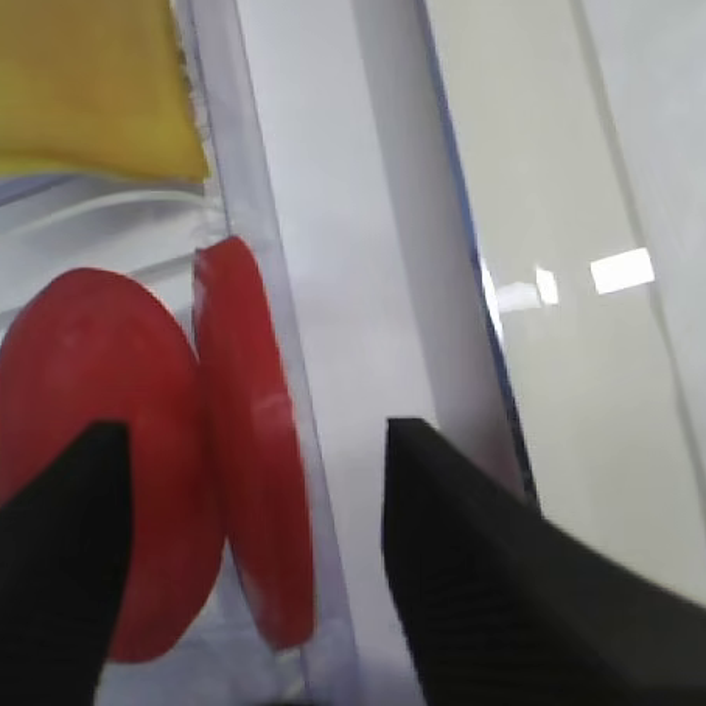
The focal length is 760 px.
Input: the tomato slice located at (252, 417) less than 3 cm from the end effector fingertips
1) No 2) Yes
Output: 2
